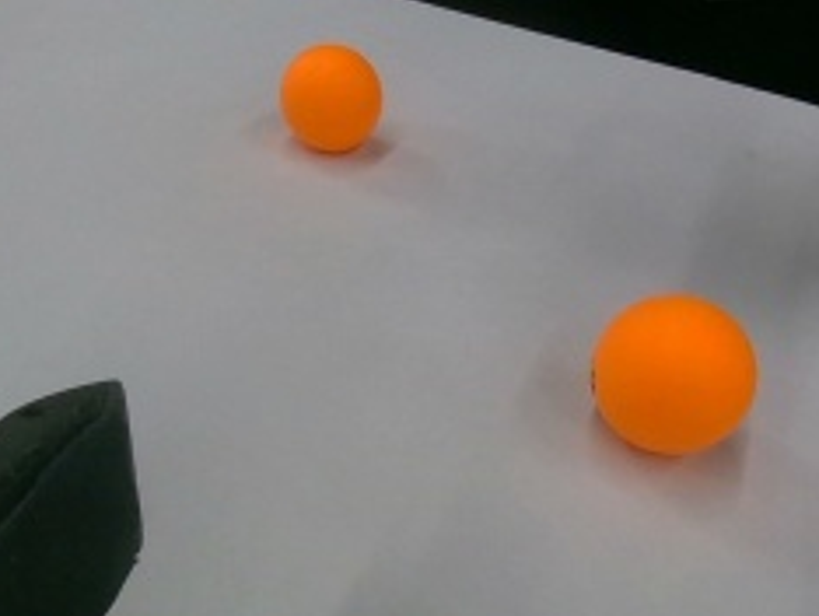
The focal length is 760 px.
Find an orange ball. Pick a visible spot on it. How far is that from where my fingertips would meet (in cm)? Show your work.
Where the fingertips would meet: pixel (481, 411), depth ≈ 11.4 cm
Orange ball: pixel (677, 358), depth ≈ 17.7 cm
Ahead = object depth − fingertip depth = 17.7 − 11.4 = 6.3 cm
Right of the fingertips ≈ 5.1 cm
Down from the fingertips ≈ -0.8 cm
Total distance = √(ahead² + right² + down²) = √(6.3² + 5.1² + (-0.8)²) = 8.1 cm
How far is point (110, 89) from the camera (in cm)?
32.6
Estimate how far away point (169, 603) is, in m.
0.155
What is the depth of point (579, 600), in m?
0.167
